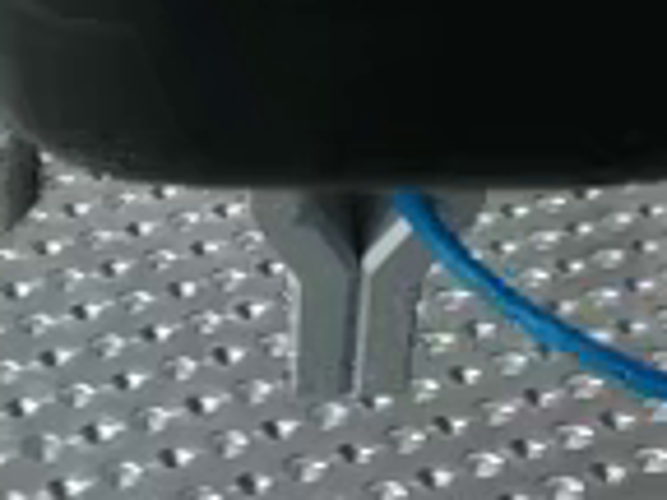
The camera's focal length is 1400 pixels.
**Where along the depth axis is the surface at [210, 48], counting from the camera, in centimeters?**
About 8.4 cm.

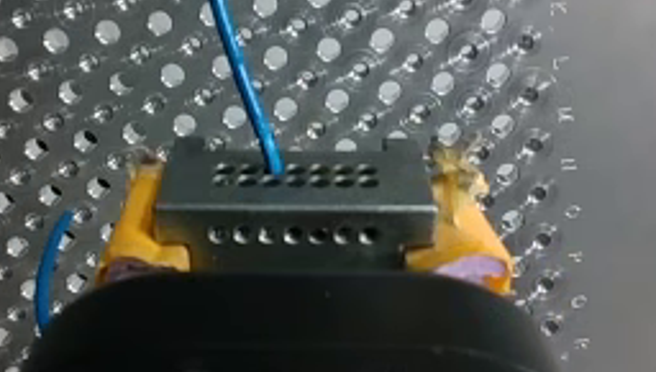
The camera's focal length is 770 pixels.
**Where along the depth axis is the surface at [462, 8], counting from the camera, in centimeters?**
About 30.3 cm.

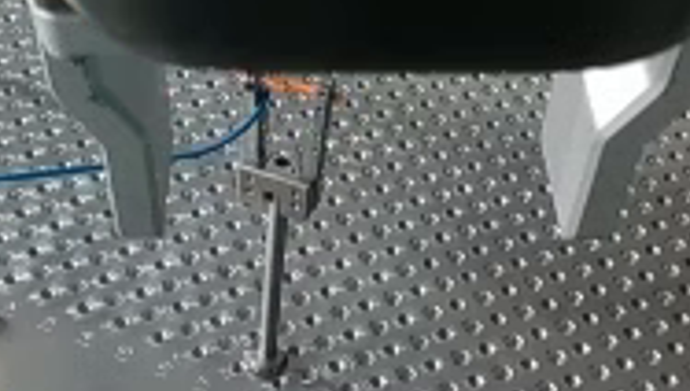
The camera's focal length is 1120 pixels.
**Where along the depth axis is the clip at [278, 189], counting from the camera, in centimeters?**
About 42.9 cm.

